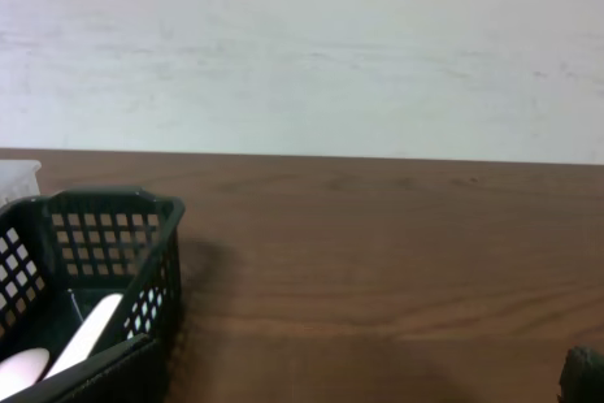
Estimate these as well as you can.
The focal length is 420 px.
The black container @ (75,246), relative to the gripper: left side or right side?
left
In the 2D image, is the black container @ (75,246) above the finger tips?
Yes.
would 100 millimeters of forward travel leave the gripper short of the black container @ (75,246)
Yes.
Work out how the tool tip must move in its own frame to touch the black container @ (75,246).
Left: 232 millimeters, down: 89 millimeters, forward: 226 millimeters.
